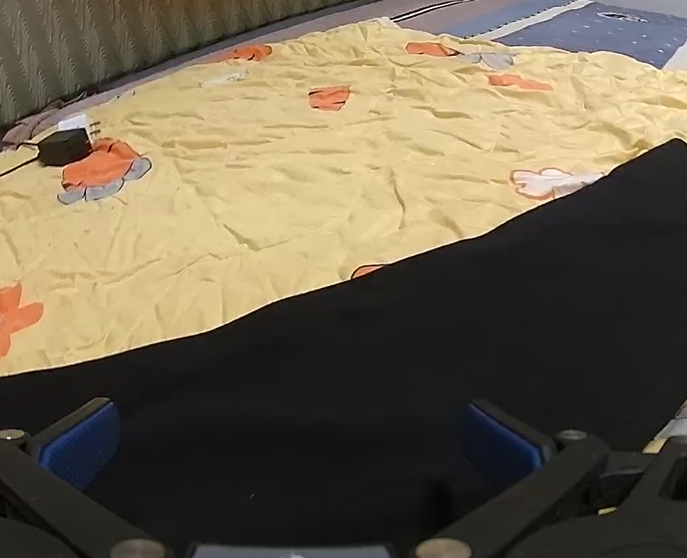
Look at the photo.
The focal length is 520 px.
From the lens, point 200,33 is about 118.2 centimetres away.
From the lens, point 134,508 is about 18.0 centimetres away.
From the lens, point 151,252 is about 34.3 centimetres away.
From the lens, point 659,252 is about 24.6 centimetres away.
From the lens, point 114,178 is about 46.2 centimetres away.
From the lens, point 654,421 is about 17.4 centimetres away.
